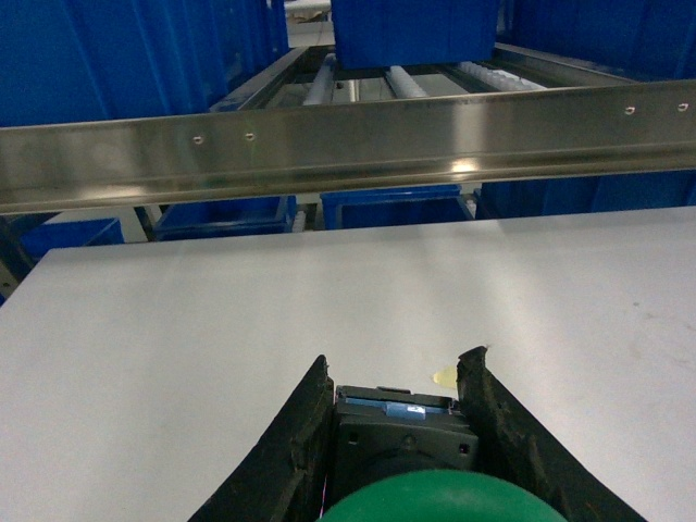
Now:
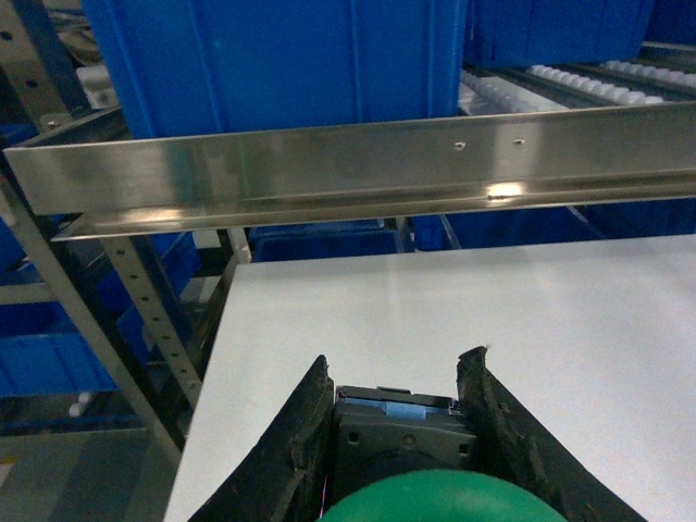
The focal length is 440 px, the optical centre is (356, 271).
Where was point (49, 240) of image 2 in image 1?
out of view
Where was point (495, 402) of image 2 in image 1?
on the gripper
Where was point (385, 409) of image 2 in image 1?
on the gripper
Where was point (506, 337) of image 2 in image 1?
[243, 356]
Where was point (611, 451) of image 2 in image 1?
hidden
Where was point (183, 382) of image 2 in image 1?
hidden
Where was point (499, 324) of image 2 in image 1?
[245, 343]
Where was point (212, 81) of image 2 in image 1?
out of view
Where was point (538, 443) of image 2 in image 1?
on the gripper
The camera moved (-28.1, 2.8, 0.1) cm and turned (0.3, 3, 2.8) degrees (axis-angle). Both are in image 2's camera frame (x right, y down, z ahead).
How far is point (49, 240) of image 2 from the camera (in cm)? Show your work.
Match in image 1: out of view, so can't triangulate
Depth by eye ≈ 62.5 cm
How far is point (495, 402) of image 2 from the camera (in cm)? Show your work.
Match in image 1: it moves with the camera, so can't triangulate
Depth by eye ≈ 7.8 cm
